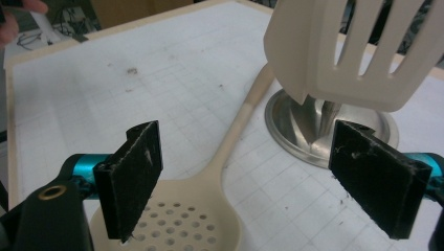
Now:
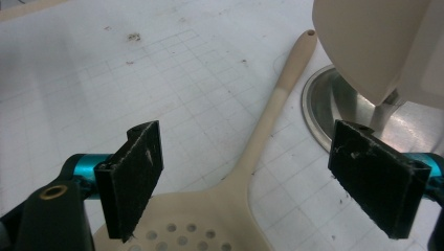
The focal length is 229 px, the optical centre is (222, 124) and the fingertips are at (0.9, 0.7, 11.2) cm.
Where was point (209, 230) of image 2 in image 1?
[190, 207]
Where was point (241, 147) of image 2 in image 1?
[217, 148]
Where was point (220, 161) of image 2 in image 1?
[200, 159]
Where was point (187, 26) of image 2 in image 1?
[176, 61]
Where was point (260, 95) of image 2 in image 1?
[232, 110]
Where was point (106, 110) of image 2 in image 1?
[109, 126]
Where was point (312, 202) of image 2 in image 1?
[271, 184]
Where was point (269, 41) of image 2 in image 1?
[241, 70]
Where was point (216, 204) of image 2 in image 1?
[196, 188]
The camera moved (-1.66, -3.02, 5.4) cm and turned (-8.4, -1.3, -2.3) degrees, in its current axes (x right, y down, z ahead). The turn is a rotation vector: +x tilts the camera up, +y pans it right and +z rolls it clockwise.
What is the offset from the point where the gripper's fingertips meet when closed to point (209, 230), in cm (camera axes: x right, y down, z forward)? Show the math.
Same point in image 1: (190, 207)
Lens distortion: small
With the camera's turn undone = (190, 207) rotated by (8.4, 1.3, 2.3) degrees = (194, 169)
Disparity in y = 169 - 230 = -61 px
Pixels from centre = 169 - 124 = 45 px
Depth = (focal length * move down - pixels from centre * move ahead) / disparity = (229 * (-3.02) - 45 * 5.4) / (-61) = (-691.58 - 243) / (-61) = -934.58 / (-61) = 15.3 cm
Right of the camera = (x - centre x) * depth / focal length = (209 - 222) * 15.3 / 229 = -0.9 cm
Down from the camera = (y - centre y) * depth / focal length = (230 - 124) * 15.3 / 229 = 7.1 cm
From the fingertips = (right, down, depth) - fingertips = (-0.9, 7.1, 15.3) - (0.9, 0.7, 11.2) = (-1.8, 6.4, 4.1) cm
Between the fingers? no
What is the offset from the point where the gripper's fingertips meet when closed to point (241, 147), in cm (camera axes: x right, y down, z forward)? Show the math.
Same point in image 1: (217, 148)
Lens distortion: small
With the camera's turn undone = (217, 148) rotated by (8.4, 1.3, 2.3) degrees = (222, 114)
Disparity in y = 114 - 147 = -33 px
Pixels from centre = 114 - 124 = -10 px
Depth = (focal length * move down - pixels from centre * move ahead) / disparity = (229 * (-3.02) - (-10) * 5.4) / (-33) = (-691.58 - (-54)) / (-33) = -637.58 / (-33) = 19.3 cm
Right of the camera = (x - centre x) * depth / focal length = (241 - 222) * 19.3 / 229 = 1.6 cm
Down from the camera = (y - centre y) * depth / focal length = (147 - 124) * 19.3 / 229 = 1.9 cm
From the fingertips = (right, down, depth) - fingertips = (1.6, 1.9, 19.3) - (0.9, 0.7, 11.2) = (0.7, 1.2, 8.1) cm
Between the fingers? no
